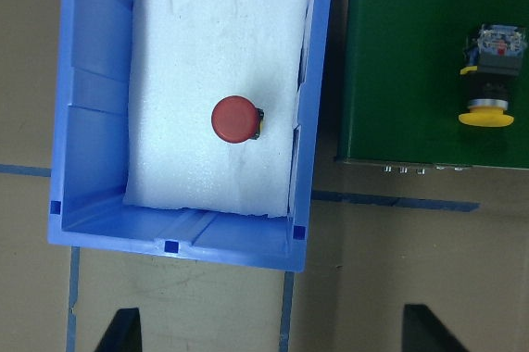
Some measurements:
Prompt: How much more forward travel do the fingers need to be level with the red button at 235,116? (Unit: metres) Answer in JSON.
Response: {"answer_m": 0.193}

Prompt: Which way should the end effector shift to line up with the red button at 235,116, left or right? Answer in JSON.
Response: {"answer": "left"}

